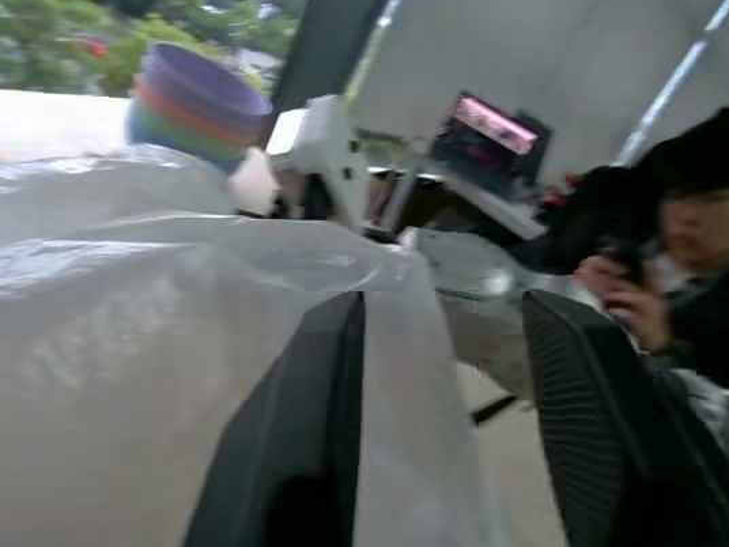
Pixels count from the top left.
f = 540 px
**In this picture, how far from the camera is the surface at (306, 369) (cm)?**
Roughly 7.1 centimetres.

**Point to the person.**
(698, 248)

**Calculate the distance from the surface at (337, 301) to the surface at (347, 380). (in cm)**
Somewhere around 2.3 centimetres.

